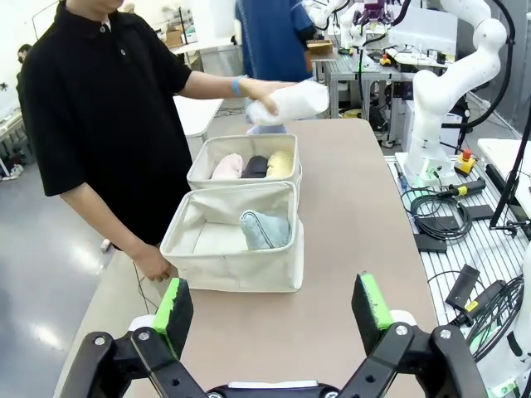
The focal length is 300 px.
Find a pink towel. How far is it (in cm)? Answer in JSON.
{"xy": [229, 169], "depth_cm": 84.7}
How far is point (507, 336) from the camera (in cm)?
48.2
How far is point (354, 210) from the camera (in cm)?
78.5
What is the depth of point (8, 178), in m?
3.32
